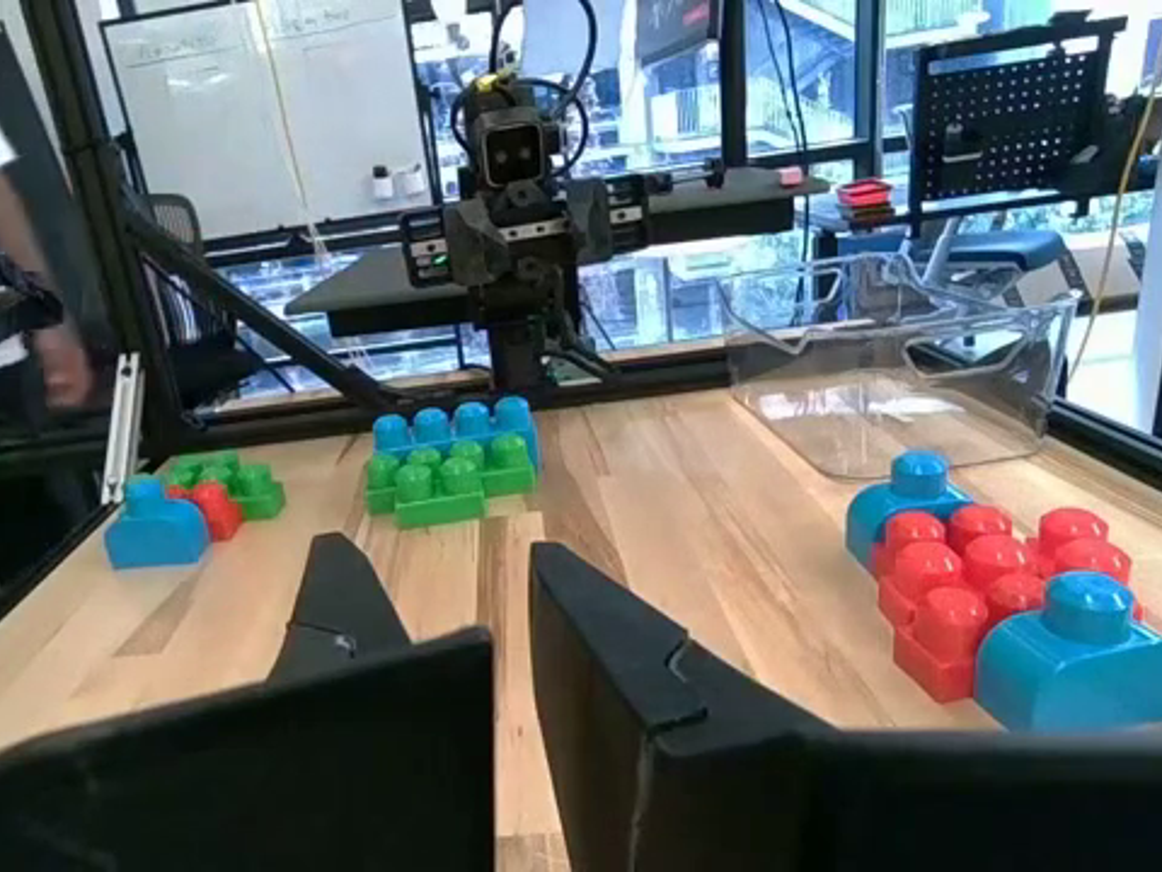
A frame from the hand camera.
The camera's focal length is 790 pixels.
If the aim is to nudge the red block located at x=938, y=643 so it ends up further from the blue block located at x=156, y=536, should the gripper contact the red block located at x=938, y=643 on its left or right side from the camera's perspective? Left.
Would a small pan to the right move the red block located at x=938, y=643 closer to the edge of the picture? No.
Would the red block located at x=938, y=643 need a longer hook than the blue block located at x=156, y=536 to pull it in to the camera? No.
